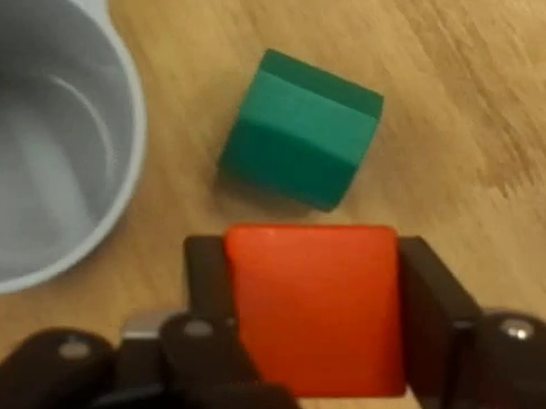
Q1. A rangefinder aimed at the red square-faced block located at (313, 273) accidentally measured the green block located at (303, 131) instead. Is the resulting reading for the red square-faced block located at (313, 273) too high or too low?
A1. too high

Q2. If a sonar at the camera pinged, whose echo would come back first, the red square-faced block located at (313, 273) or the green block located at (303, 131)?
A2. the red square-faced block

